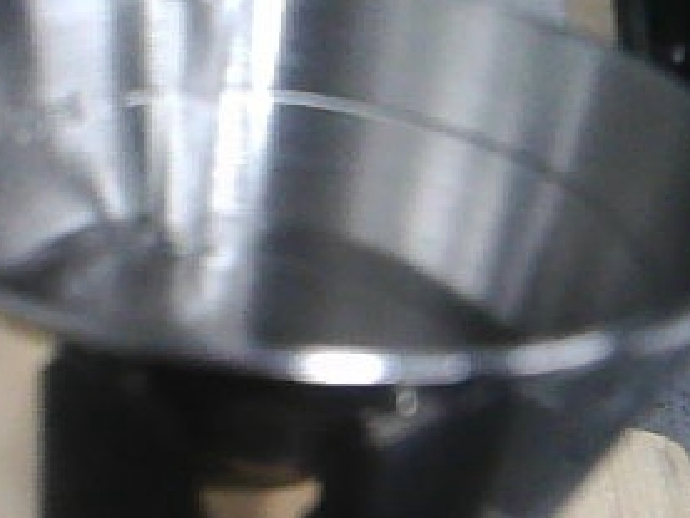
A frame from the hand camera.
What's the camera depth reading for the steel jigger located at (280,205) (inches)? 5.5
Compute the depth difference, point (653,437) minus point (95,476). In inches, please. 9.9
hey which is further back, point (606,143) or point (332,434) point (606,143)
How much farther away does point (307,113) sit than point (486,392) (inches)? 2.9
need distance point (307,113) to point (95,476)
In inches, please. 3.1
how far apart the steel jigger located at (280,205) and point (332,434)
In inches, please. 3.1
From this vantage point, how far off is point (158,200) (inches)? 5.2
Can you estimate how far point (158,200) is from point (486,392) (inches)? 2.9
